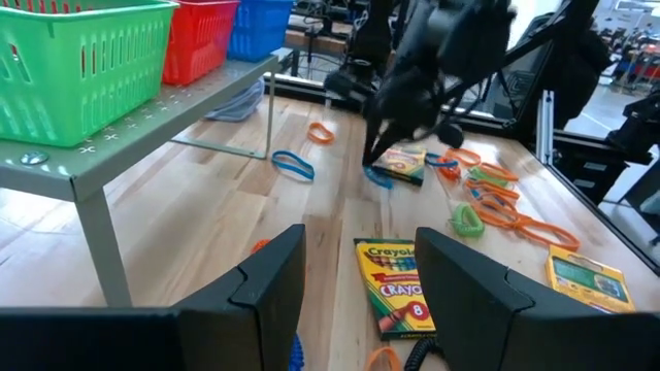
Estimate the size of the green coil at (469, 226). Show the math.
True size ≈ 4.5 cm
Opposite edges: (457, 208), (476, 237)
Size in pixels = sqrt((476 - 457)^2 + (237 - 208)^2) = 35 px
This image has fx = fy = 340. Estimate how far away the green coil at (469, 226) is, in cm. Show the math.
Depth = focal length * true size / size in pixels = 340 * 4.5 / 35 = 43.7 cm
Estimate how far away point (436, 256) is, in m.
0.089
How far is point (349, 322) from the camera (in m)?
0.271
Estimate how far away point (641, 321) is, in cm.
3.7
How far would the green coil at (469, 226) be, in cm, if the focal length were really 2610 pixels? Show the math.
Depth = focal length * true size / size in pixels = 2610 * 4.5 / 35 = 335.6 cm
